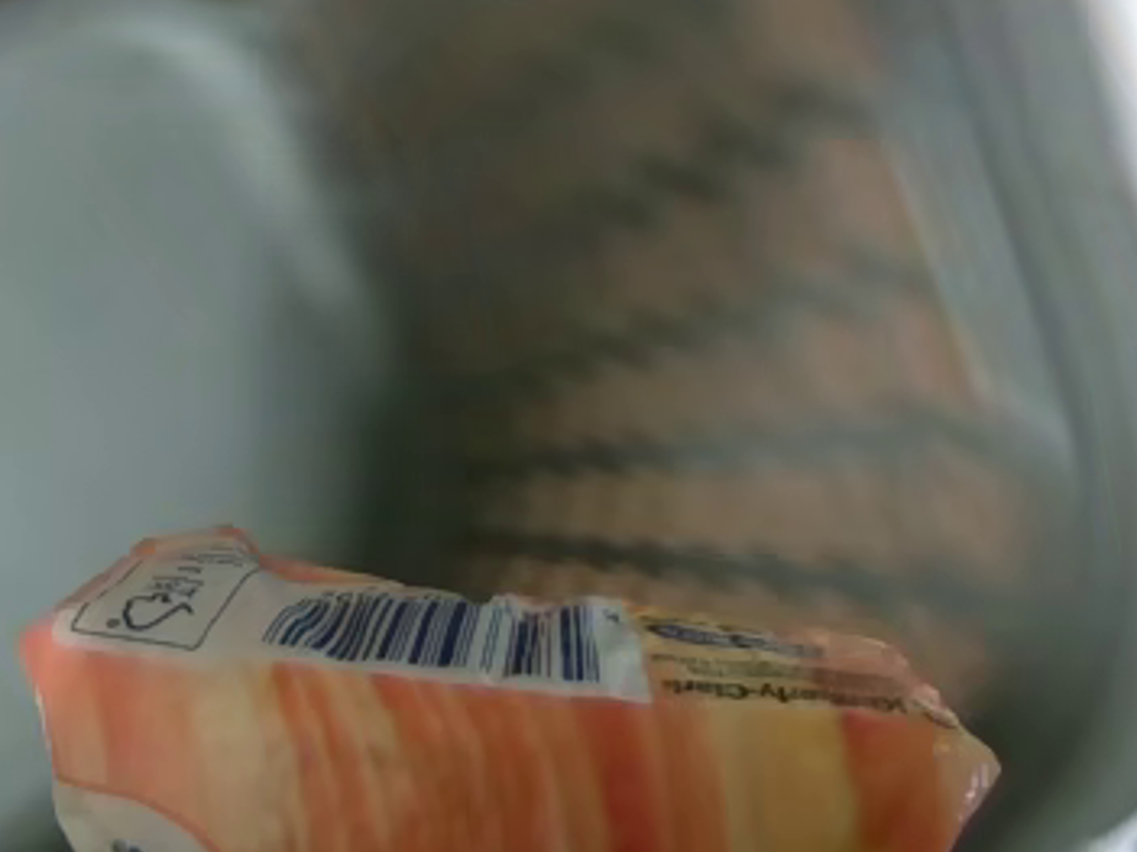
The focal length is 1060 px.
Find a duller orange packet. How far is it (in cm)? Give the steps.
Position in the image: (513, 843)
Opposite edges: (59, 813), (966, 813)
Size in the image = 966 - 59 = 907 px
Real size ~ 6.6 cm
Depth = focal length * real size / size in the image = 1060 * 6.6 / 907 = 7.7 cm
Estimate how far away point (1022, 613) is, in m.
0.203
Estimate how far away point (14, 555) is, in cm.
32.7
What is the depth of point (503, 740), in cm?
7.5
